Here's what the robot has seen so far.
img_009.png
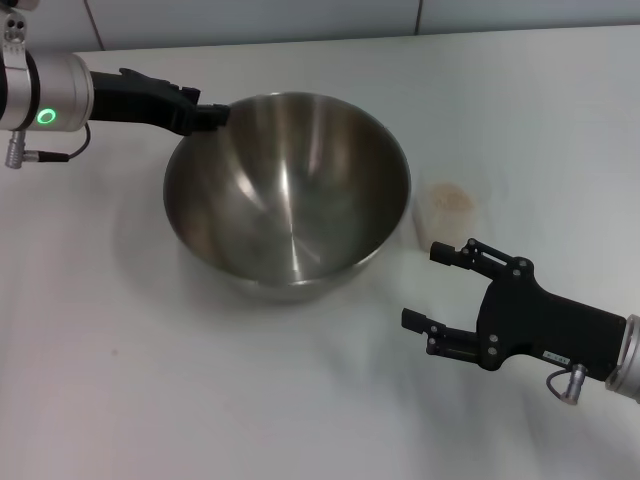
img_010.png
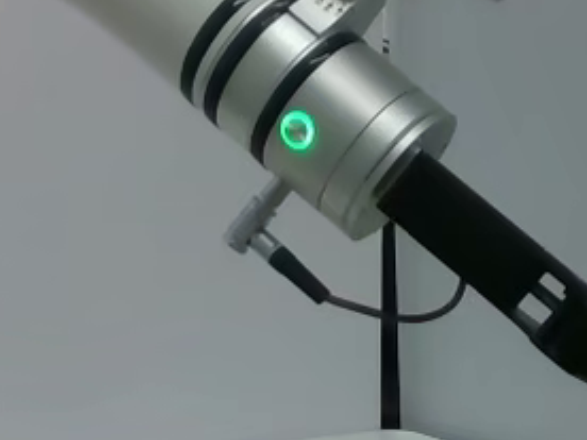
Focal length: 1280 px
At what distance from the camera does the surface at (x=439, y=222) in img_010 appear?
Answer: Around 45.3cm.
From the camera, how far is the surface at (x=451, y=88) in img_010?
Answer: Around 94.6cm.
